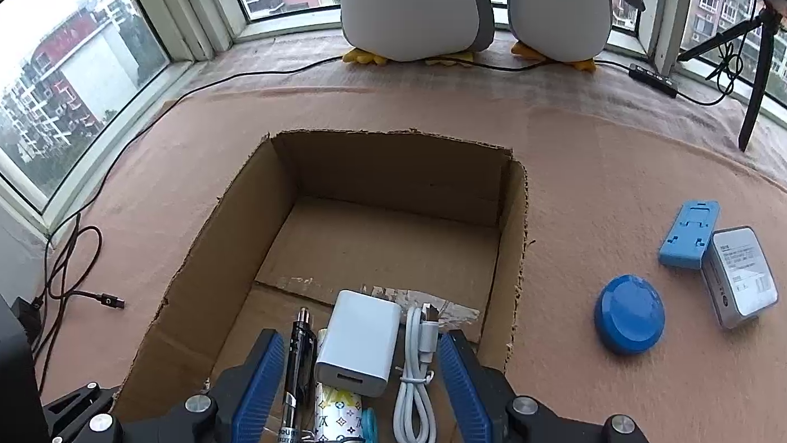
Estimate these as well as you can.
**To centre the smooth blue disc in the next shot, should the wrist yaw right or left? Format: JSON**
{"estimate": "right"}

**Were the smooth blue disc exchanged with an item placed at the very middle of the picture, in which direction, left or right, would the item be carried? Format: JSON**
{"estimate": "right"}

